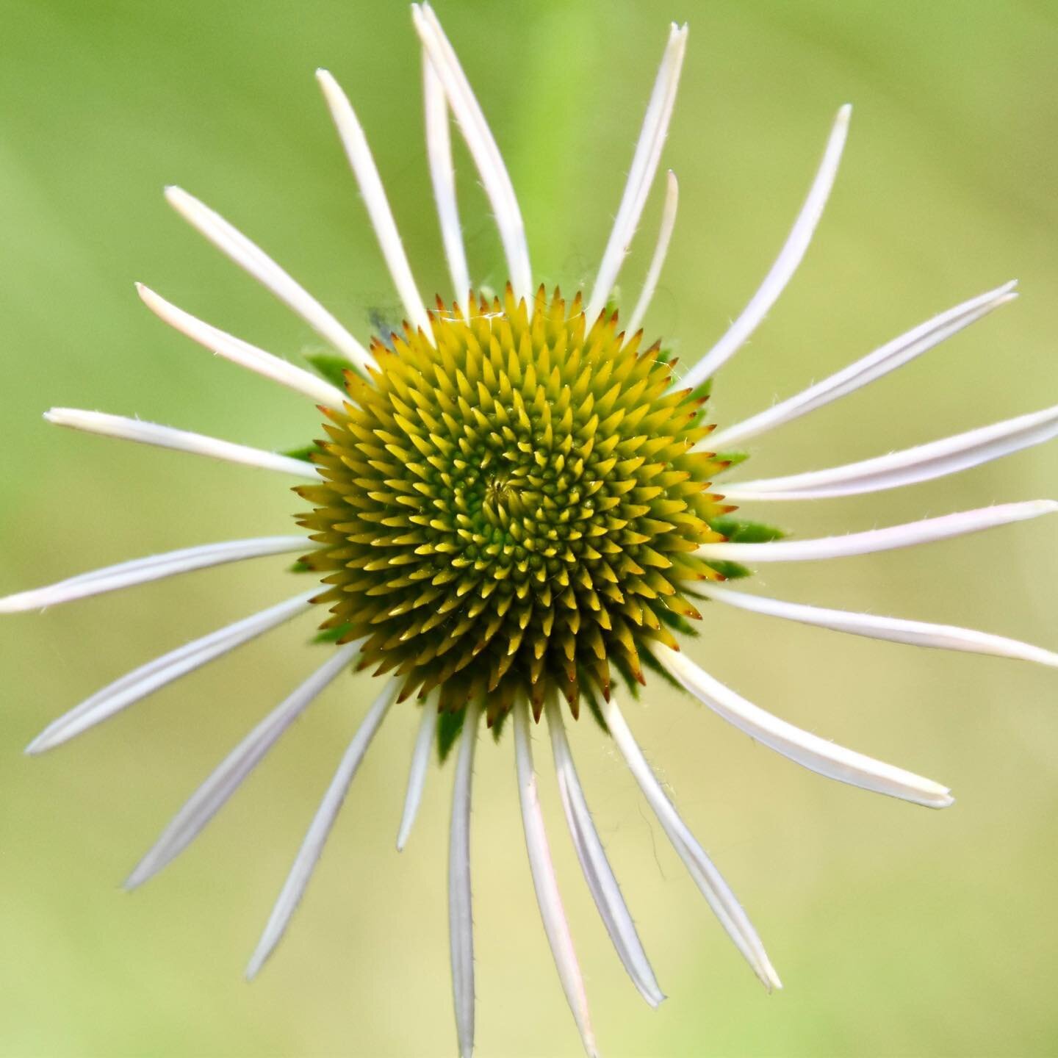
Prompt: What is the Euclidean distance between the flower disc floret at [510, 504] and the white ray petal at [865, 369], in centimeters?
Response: 2.4 cm

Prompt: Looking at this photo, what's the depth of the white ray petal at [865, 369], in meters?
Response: 0.096 m

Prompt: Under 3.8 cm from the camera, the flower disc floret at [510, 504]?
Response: No

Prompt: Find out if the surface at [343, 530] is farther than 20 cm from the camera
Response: No

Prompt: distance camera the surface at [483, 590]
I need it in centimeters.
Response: 9.2 cm

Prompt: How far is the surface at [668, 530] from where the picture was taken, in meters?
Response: 0.095 m

